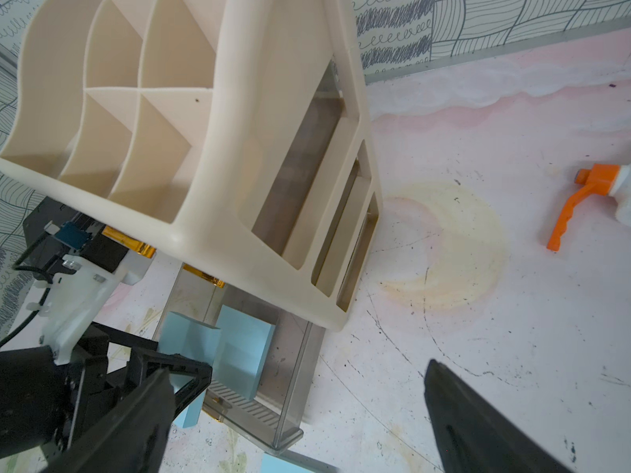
To be level with the orange-handled valve, the gripper must still advance 18.5cm.
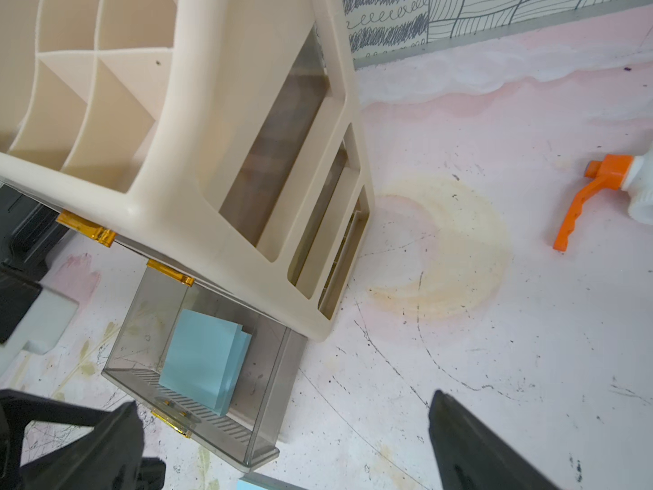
To be level with the orange-handled valve, the gripper must still advance 19.6cm.
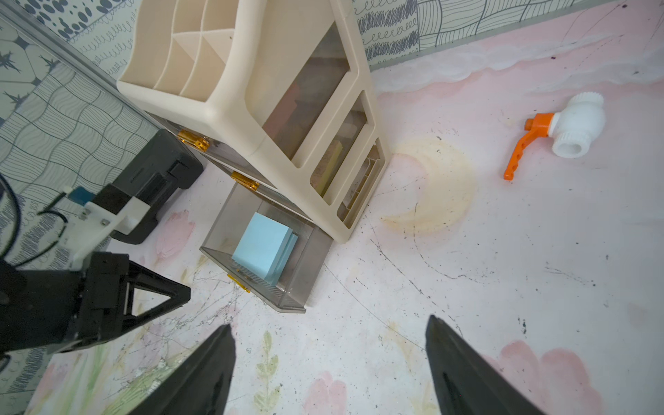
To be level with the orange-handled valve, the gripper must still advance 23.8cm.
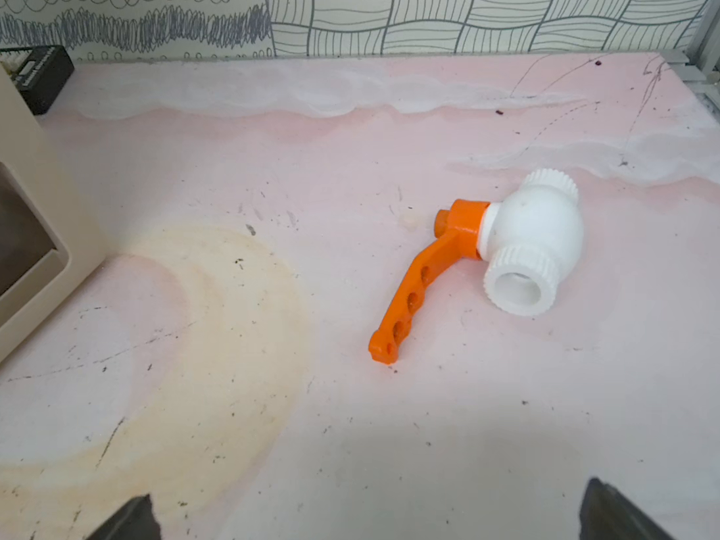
To be level with the orange-handled valve, the gripper must still advance 13.9cm.
